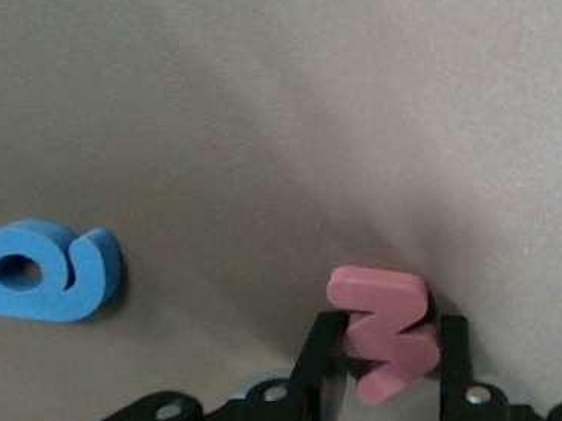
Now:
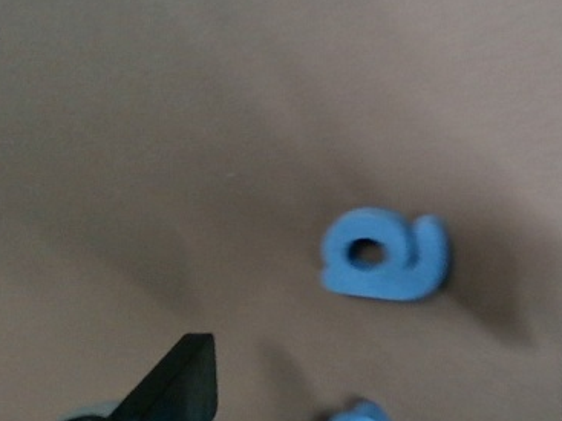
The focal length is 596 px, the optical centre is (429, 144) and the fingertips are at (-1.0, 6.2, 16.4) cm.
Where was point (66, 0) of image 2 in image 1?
out of view
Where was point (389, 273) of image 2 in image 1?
[45, 293]
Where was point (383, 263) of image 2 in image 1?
[40, 282]
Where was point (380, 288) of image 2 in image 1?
[37, 309]
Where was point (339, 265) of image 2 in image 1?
out of view
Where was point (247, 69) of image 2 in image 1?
out of view
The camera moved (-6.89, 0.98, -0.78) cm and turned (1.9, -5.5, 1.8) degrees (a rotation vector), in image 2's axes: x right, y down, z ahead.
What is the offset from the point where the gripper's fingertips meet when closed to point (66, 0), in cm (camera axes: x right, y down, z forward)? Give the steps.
Same point in image 1: out of view, so can't triangulate
Depth ≈ 16.2 cm
Right of the camera ≈ -10.0 cm
Down from the camera ≈ -4.0 cm
Offset = (right, down, depth) - fingertips = (-10.0, -4.0, 16.2) - (-1.0, 6.2, 16.4) = (-9.0, -10.2, -0.2) cm
Between the fingers? no
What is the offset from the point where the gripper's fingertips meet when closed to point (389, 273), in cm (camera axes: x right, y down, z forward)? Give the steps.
Same point in image 1: (45, 293)
Lens distortion: small
Corrected for the turn = (45, 293) rotated by (-1.9, 5.5, -1.8) degrees = (123, 316)
Shift in x = 123 - 389 = -266 px
Pixels from centre = 123 - 429 = -306 px
Depth = (focal length × move right - pixels from centre × move ahead) / shift = (596 × (-6.89) - (-306) × (-0.78)) / (-266) = (-4106.44 - 238.68) / (-266) = -4345.12 / (-266) = 16.3 cm
Right of the camera = (x - centre x) × depth / focal length = (389 - 429) × 16.3 / 596 = -1.1 cm
Down from the camera = (y - centre y) × depth / focal length = (273 - 144) × 16.3 / 596 = 3.5 cm
Offset = (right, down, depth) - fingertips = (-1.1, 3.5, 16.3) - (-1.0, 6.2, 16.4) = (-0.1, -2.7, -0.1) cm
Between the fingers? no
